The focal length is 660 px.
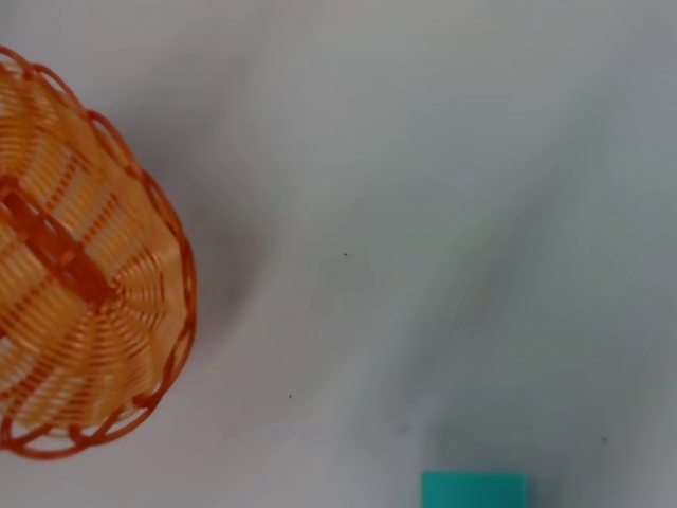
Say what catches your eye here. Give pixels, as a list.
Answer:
- basket (86, 307)
- cube (475, 490)

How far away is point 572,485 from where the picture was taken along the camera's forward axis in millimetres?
310

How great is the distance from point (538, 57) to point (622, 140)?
0.062m

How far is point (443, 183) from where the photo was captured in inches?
13.86

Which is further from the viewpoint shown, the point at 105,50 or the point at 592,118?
the point at 105,50

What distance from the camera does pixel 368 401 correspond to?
33.7cm

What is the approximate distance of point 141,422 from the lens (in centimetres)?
35.6

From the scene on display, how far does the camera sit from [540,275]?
0.333 m

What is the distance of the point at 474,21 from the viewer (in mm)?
367

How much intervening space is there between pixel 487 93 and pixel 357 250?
0.110 m

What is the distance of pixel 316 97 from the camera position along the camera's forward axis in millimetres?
378

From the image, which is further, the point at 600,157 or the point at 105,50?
the point at 105,50

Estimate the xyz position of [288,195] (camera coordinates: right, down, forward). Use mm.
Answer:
(-19, -29, 368)

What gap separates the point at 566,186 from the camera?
339 mm

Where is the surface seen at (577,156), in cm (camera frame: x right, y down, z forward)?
(13.2, -4.7, 34.1)

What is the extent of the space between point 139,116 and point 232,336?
147 mm

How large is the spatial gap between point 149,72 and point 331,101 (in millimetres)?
119
